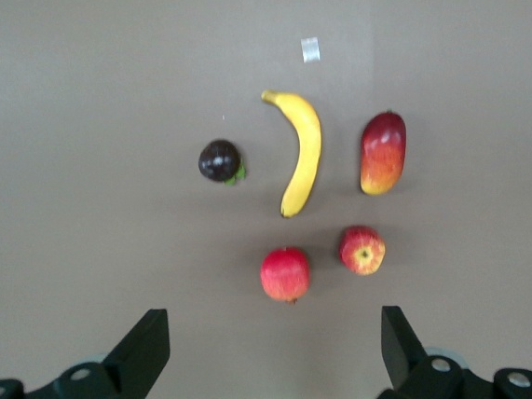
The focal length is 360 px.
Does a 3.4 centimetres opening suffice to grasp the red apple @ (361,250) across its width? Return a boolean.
false
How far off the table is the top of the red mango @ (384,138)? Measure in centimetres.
about 5.4 centimetres
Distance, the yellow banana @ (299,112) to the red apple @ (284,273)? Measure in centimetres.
about 23.2 centimetres
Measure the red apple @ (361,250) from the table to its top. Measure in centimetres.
about 7.3 centimetres
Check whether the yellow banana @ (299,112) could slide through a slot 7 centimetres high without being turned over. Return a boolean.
true
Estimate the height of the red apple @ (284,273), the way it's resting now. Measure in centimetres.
about 6.6 centimetres
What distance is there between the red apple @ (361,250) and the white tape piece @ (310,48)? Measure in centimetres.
about 29.9 centimetres
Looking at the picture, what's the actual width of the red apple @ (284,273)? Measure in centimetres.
about 7.0 centimetres
